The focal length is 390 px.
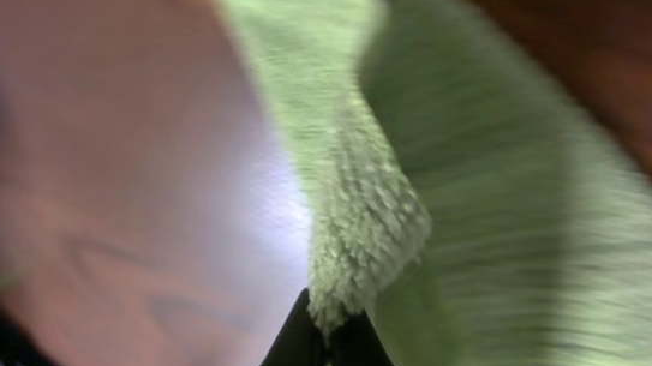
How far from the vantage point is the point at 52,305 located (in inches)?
14.29

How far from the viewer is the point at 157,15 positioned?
21.6 centimetres

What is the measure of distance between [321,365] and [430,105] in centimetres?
13.3

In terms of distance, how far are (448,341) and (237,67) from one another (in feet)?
0.588

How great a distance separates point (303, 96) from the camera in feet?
0.638

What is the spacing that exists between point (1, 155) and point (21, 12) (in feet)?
0.423

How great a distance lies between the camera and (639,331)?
163 mm

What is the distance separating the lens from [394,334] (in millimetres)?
209

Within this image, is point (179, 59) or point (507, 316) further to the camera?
point (179, 59)

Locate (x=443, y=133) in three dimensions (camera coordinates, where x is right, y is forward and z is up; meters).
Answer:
(0.052, 0.173, 0.022)

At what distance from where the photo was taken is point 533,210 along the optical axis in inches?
6.64

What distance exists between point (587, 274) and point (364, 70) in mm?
131

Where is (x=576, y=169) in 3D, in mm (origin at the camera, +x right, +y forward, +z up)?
(102, 158, 5)

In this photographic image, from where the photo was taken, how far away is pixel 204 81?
0.712 ft

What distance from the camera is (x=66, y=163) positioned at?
29.0 centimetres

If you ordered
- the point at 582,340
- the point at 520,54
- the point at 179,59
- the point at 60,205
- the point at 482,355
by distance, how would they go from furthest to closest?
the point at 60,205 > the point at 179,59 > the point at 482,355 > the point at 582,340 > the point at 520,54

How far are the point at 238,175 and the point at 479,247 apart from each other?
0.135 m

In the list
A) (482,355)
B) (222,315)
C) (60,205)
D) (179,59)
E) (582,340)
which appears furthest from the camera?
(60,205)

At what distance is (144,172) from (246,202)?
81mm

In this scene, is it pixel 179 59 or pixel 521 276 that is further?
pixel 179 59

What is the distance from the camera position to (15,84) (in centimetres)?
28.7

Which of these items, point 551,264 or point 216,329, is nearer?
point 551,264

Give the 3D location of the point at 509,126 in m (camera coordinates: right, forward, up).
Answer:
(0.077, 0.163, 0.024)
